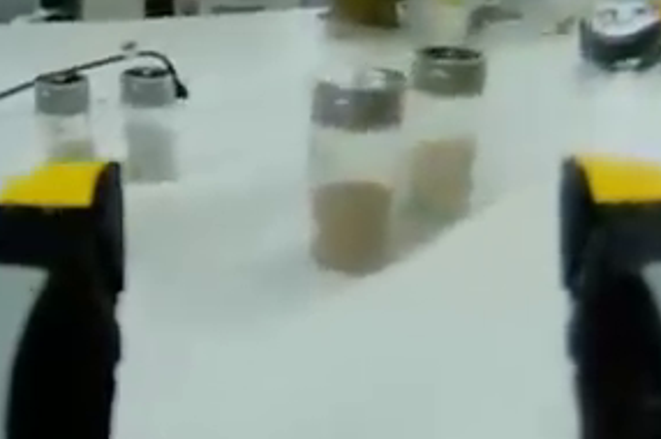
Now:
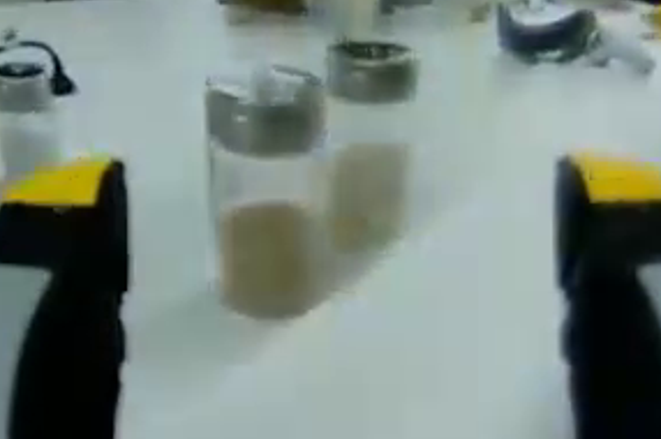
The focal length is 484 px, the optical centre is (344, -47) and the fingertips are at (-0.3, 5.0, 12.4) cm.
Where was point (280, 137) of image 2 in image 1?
[371, 126]
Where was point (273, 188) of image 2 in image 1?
[362, 169]
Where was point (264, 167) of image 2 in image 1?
[355, 152]
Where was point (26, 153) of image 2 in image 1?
[149, 142]
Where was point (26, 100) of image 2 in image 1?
[155, 97]
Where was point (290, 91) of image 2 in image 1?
[382, 82]
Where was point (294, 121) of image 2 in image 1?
[383, 112]
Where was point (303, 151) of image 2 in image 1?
[389, 131]
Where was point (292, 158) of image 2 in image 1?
[380, 136]
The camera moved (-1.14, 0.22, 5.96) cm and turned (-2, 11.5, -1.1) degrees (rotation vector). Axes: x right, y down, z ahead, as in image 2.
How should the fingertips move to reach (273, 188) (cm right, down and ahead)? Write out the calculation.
Same point in image 1: (362, 169)
Lens distortion: too large to triangulate
Depth by eye ≈ 19.3 cm
Right of the camera ≈ -3.1 cm
Down from the camera ≈ 10.3 cm
From the fingertips = (right, down, depth) - fingertips = (-3.1, 10.3, 19.3) - (-0.3, 5.0, 12.4) = (-2.8, 5.3, 6.9) cm
Is that point where the fingertips would close? no
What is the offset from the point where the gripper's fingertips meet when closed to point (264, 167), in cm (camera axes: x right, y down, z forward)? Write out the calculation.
Same point in image 1: (355, 152)
Lens distortion: too large to triangulate
Depth by eye ≈ 19.2 cm
Right of the camera ≈ -3.4 cm
Down from the camera ≈ 9.2 cm
From the fingertips = (right, down, depth) - fingertips = (-3.4, 9.2, 19.2) - (-0.3, 5.0, 12.4) = (-3.1, 4.2, 6.8) cm
Is that point where the fingertips would close? no
